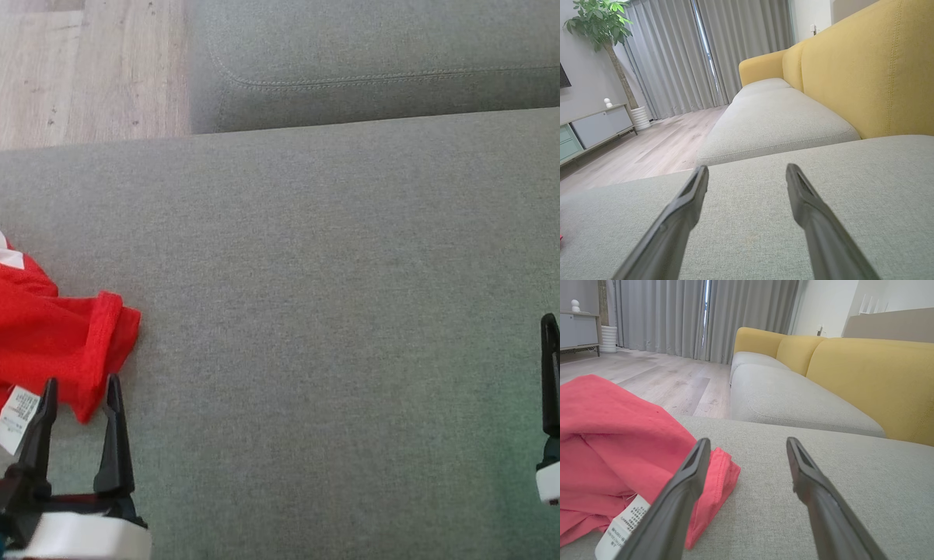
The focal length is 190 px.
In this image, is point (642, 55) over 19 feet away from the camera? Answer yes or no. no
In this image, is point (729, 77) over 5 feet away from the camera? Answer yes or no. yes
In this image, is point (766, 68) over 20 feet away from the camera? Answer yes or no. no
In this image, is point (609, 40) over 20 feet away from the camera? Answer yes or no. no
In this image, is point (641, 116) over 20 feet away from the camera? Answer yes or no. no
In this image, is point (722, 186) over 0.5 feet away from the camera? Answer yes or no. yes
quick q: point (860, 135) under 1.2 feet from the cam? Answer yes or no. no
